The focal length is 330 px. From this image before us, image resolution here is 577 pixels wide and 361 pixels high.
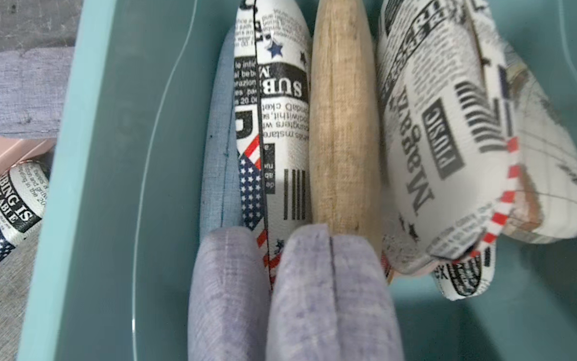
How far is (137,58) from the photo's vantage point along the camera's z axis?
0.471 feet

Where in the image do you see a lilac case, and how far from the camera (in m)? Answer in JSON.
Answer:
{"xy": [334, 312], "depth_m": 0.071}

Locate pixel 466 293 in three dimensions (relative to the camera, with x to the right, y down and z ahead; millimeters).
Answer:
(121, 72, 204)

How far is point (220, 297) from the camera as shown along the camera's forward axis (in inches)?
4.57

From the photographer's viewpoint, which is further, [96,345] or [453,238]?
[96,345]

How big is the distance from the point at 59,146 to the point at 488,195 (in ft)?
0.463

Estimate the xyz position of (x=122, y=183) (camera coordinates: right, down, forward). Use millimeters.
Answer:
(-62, 2, 136)

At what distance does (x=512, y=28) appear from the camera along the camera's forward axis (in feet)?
0.633

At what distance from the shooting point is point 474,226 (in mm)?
94

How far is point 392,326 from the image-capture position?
7.1cm

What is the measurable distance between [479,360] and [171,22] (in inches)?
10.59

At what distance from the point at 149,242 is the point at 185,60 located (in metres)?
0.085

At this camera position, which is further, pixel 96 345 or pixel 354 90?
pixel 354 90

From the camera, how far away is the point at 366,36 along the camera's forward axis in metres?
0.159

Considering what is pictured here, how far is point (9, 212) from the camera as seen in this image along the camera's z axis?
0.278m

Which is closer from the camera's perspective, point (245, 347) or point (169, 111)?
point (245, 347)

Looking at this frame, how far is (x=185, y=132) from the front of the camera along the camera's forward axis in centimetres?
17.9

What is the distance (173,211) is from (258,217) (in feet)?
0.132
